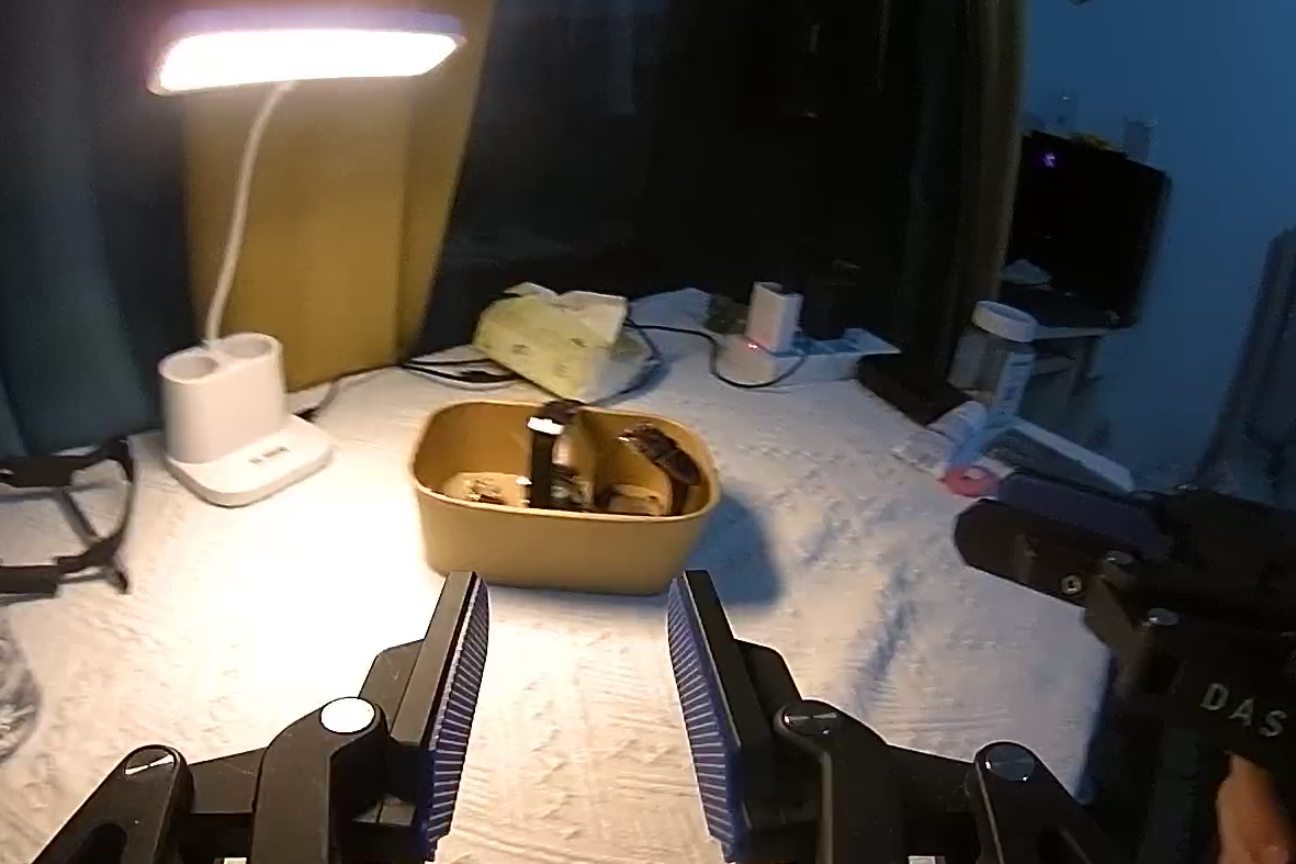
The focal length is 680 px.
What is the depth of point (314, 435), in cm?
44.7
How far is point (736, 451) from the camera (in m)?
0.502
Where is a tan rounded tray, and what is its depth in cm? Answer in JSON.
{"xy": [562, 551], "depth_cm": 33.4}
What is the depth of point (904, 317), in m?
1.084
